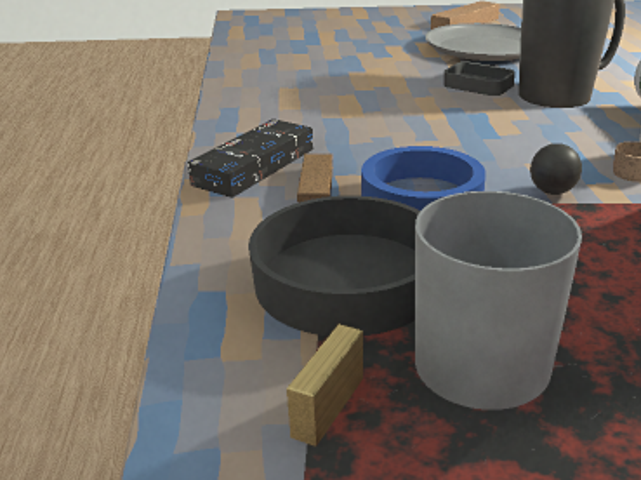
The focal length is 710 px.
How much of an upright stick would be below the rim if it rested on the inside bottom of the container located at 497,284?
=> 81 mm
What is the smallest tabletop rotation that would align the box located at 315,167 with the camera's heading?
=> 4°
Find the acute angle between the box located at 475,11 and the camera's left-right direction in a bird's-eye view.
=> 45°
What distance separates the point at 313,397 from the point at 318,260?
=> 167 mm
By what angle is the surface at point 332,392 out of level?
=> 90°
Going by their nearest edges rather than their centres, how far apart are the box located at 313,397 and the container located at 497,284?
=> 28 mm
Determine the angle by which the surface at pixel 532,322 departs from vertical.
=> 2°
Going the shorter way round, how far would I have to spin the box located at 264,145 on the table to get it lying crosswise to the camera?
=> 56°
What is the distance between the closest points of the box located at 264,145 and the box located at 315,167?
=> 17 mm
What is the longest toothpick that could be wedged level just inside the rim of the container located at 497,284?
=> 76 mm
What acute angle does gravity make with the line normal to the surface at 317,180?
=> 0°
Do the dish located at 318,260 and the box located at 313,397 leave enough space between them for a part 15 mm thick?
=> yes
